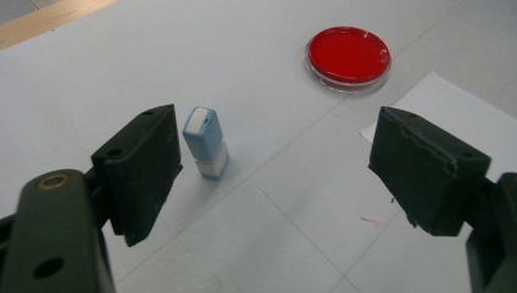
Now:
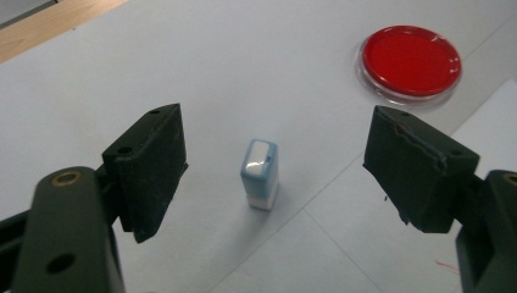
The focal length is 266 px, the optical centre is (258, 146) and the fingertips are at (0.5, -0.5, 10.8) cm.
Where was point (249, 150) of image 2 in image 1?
[191, 115]
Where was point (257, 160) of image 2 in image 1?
[197, 122]
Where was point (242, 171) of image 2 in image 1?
[183, 131]
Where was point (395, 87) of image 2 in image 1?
[336, 76]
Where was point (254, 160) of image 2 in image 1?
[194, 122]
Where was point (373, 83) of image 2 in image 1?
[318, 74]
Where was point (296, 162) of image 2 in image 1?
[245, 139]
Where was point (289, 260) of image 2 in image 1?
[234, 220]
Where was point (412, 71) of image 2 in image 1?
[349, 63]
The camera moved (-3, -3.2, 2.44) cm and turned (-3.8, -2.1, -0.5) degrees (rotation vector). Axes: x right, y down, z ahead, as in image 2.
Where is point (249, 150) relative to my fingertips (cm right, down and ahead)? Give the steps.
Match in image 1: (191, 115)
Lens distortion: small
Corrected for the turn = (191, 115) rotated by (3.8, 2.1, 0.5) degrees = (201, 97)
Disparity in y = 97 − 150 = -53 px
Pixels from centre = 97 − 146 = -49 px
Depth = (focal length × move down − pixels from centre × move ahead) / disparity = (266 × (-3.2) − (-49) × 2.44) / (-53) = (-851.2 − (-119.56)) / (-53) = -731.64 / (-53) = 13.8 cm
Right of the camera = (x − centre x) × depth / focal length = (249 − 258) × 13.8 / 266 = -0.5 cm
Down from the camera = (y − centre y) × depth / focal length = (150 − 146) × 13.8 / 266 = 0.2 cm
From the fingertips = (right, down, depth) − fingertips = (-0.5, 0.2, 13.8) − (0.5, -0.5, 10.8) = (-1.0, 0.7, 3.0) cm
If I closed now, would that point be between the fingertips? no
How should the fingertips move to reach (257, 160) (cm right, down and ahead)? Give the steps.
Match in image 1: (197, 122)
Lens distortion: small
Corrected for the turn = (197, 122) rotated by (3.8, 2.1, 0.5) degrees = (207, 104)
Disparity in y = 104 − 160 = -56 px
Pixels from centre = 104 − 146 = -42 px
Depth = (focal length × move down − pixels from centre × move ahead) / disparity = (266 × (-3.2) − (-42) × 2.44) / (-56) = (-851.2 − (-102.48)) / (-56) = -748.72 / (-56) = 13.4 cm
Right of the camera = (x − centre x) × depth / focal length = (257 − 258) × 13.4 / 266 = -0.1 cm
Down from the camera = (y − centre y) × depth / focal length = (160 − 146) × 13.4 / 266 = 0.7 cm
From the fingertips = (right, down, depth) − fingertips = (-0.1, 0.7, 13.4) − (0.5, -0.5, 10.8) = (-0.6, 1.2, 2.6) cm
If I closed now, would that point be between the fingertips? no
